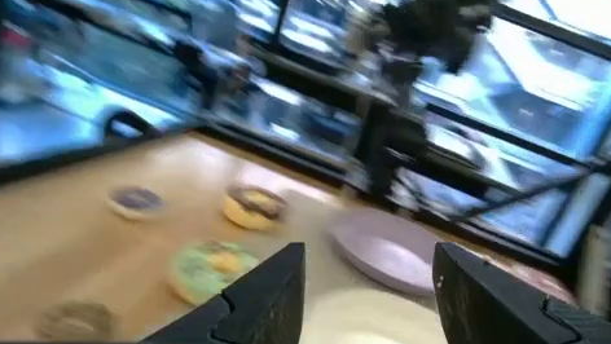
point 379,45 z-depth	59.1 cm
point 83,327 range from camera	30.6 cm
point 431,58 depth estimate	57.6 cm
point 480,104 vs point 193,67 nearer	point 193,67
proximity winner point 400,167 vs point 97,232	point 97,232
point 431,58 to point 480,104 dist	335.4 cm
